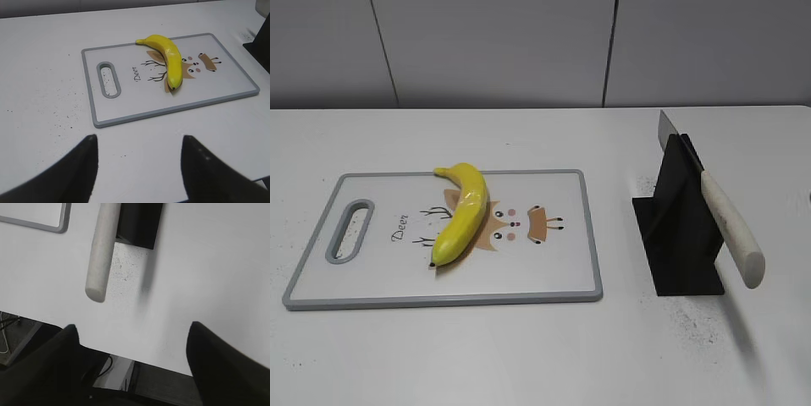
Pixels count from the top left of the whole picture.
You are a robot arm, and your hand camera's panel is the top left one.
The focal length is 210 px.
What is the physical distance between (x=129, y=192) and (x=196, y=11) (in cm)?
58.6

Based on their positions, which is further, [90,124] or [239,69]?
[239,69]

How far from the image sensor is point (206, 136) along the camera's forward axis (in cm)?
39.1

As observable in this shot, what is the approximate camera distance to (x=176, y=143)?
1.243 ft

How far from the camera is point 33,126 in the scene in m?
0.385

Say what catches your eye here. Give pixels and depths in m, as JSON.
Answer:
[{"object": "board", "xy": [127, 115], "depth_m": 0.407}]

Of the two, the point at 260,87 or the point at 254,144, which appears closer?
the point at 254,144

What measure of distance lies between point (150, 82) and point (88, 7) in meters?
0.377

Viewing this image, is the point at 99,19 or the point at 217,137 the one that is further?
the point at 99,19

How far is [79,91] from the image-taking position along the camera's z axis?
0.442m

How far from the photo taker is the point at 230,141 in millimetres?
387

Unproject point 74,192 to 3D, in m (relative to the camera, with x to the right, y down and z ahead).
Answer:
(-0.023, 0.036, 0.079)

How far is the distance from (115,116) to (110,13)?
37.7 cm

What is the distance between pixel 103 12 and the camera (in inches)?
25.19

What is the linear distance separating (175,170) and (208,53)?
324 millimetres

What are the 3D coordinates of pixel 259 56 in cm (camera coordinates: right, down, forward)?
(31.4, -10.0, 53.1)

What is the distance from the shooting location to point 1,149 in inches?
13.97

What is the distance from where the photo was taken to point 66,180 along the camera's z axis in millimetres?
73
